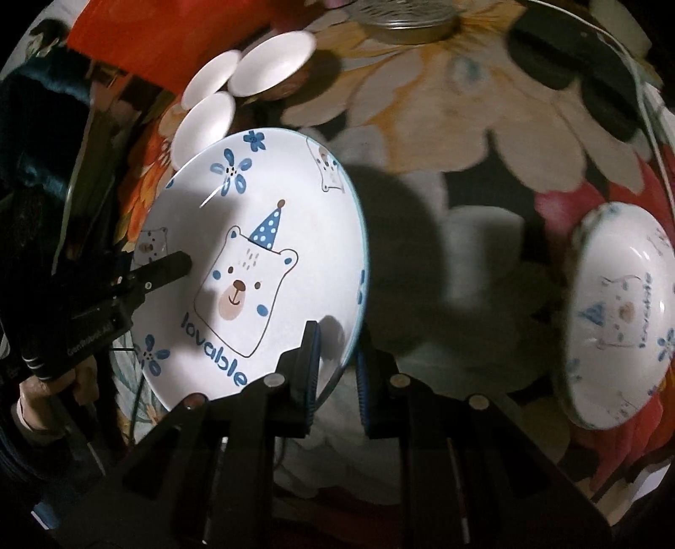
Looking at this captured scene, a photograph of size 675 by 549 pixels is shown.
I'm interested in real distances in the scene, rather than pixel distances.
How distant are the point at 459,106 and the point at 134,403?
660 millimetres

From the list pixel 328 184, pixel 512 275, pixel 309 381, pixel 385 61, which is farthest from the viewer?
pixel 385 61

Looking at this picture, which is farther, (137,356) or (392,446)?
(392,446)

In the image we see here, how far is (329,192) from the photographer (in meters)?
0.129

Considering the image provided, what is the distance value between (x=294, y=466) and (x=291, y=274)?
8.88 inches

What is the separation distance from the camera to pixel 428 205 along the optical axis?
0.658 ft

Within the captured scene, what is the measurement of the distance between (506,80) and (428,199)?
184 mm

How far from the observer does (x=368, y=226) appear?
0.714ft

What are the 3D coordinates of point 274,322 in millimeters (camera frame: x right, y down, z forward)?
(-33, 30, 140)

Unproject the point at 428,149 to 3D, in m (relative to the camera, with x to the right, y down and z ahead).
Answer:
(0.085, -0.107, 0.203)

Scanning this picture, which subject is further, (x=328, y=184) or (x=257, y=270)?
(x=257, y=270)

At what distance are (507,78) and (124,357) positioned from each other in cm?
71.1

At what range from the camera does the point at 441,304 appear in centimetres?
19.1

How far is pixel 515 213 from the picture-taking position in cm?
17.3

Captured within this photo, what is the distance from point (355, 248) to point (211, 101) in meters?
0.289

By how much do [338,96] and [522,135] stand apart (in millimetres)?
198

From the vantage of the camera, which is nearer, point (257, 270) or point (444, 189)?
point (257, 270)

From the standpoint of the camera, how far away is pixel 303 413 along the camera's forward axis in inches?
2.61

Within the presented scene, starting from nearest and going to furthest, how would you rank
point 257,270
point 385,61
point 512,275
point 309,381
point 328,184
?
1. point 309,381
2. point 328,184
3. point 257,270
4. point 512,275
5. point 385,61

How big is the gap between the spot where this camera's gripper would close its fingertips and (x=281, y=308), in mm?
35

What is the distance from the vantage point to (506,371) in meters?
0.164

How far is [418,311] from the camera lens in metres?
0.197

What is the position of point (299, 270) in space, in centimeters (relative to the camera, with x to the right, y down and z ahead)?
(-1.8, 0.1, 13.7)

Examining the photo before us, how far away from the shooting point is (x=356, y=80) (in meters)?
0.234

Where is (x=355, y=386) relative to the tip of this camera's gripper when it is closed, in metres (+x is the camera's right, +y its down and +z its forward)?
(0.018, 0.065, 0.078)

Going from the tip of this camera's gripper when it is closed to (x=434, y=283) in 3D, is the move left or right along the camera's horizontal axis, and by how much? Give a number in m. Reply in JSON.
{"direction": "right", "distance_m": 0.079}

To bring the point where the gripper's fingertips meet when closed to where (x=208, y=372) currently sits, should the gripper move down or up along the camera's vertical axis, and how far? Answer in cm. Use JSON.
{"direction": "down", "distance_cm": 3.1}
